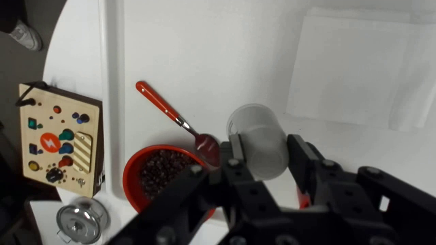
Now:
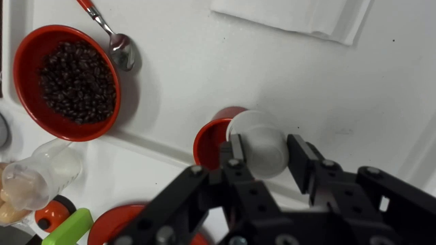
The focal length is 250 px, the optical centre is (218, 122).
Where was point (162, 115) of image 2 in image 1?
hidden
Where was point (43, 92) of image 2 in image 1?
[143, 189]
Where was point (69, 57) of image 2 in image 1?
[164, 160]
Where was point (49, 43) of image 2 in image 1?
[147, 152]
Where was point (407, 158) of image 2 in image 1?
out of view
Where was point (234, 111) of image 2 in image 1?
hidden
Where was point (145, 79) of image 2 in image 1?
hidden
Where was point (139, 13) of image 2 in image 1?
[220, 116]
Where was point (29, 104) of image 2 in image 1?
[136, 203]
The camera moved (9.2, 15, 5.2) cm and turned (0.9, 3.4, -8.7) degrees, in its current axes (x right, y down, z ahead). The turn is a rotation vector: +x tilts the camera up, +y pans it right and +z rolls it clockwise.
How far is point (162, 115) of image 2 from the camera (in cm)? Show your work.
Match in image 1: hidden, so can't triangulate
Depth by eye ≈ 39.6 cm
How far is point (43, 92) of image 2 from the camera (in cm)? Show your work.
Match in image 1: (143, 189)
Lens distortion: small
Corrected for the turn = (143, 189) rotated by (-0.9, -3.4, 8.7) degrees = (116, 181)
Disparity in y = 181 - 92 = 89 px
Pixels from centre = 181 - 122 = 59 px
Depth = (focal length * move down - pixels from centre * move ahead) / disparity = (250 * 15 - 59 * 5.2) / 89 = (3750 - 306.8) / 89 = 3443.2 / 89 = 38.7 cm
